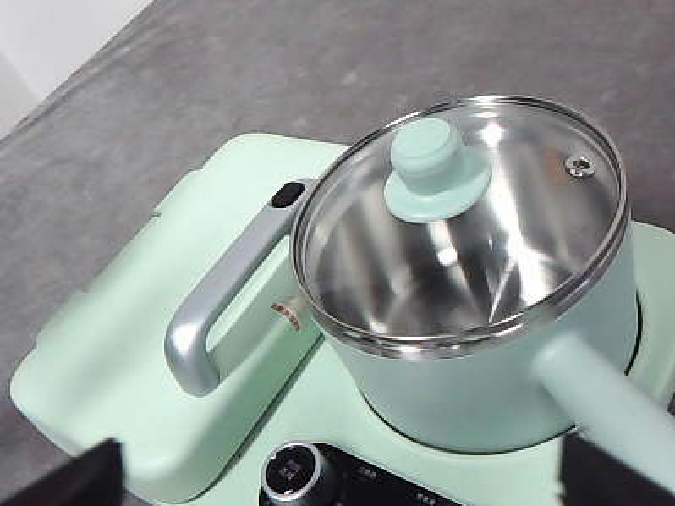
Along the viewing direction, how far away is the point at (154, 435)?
39.4 centimeters.

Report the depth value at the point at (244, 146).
55.1 centimeters.

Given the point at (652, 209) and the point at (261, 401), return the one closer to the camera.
The point at (261, 401).

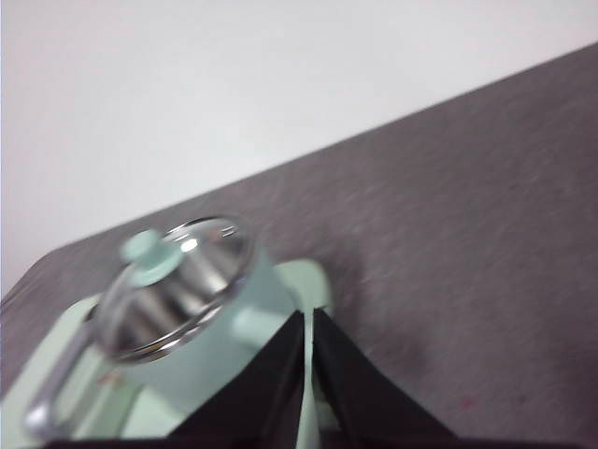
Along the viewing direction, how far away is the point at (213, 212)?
76.8 centimeters.

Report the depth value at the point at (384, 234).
50.3 centimeters.

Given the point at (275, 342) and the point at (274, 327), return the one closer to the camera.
The point at (275, 342).

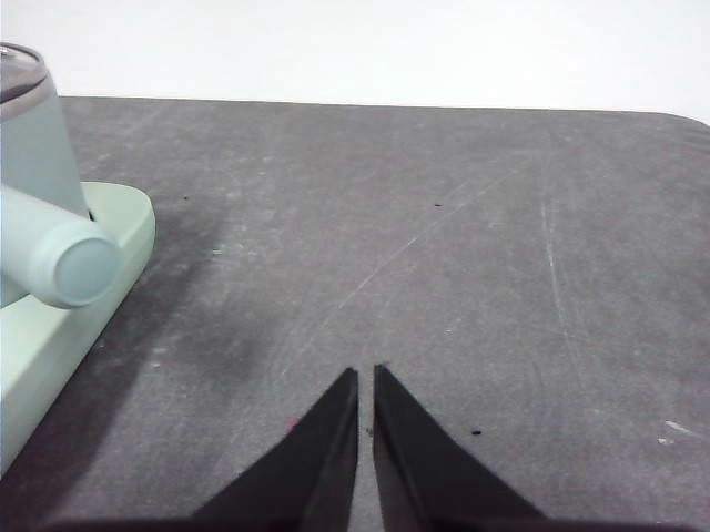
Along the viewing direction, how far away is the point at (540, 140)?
58.3 centimeters.

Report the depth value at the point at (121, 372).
27.2 centimeters.

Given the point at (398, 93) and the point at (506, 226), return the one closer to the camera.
The point at (506, 226).

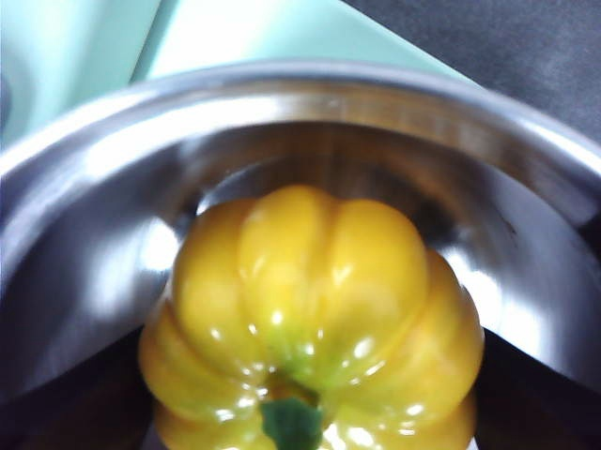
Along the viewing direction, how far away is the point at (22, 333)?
10.1 centimeters.

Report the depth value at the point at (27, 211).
8.1 centimeters.

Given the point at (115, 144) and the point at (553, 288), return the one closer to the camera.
The point at (115, 144).

